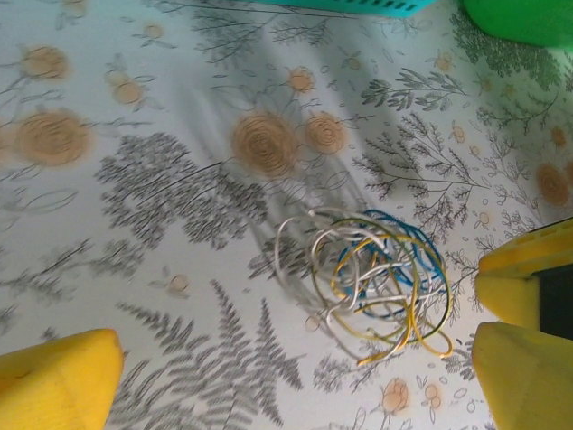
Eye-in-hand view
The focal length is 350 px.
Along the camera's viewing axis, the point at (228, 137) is 198 millimetres out.
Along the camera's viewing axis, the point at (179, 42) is 201 millimetres out.
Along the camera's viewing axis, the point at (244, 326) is 177 millimetres out.
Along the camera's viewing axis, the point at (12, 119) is 161 millimetres out.
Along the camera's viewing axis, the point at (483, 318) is 236 millimetres out.
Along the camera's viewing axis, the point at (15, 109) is 162 millimetres out.
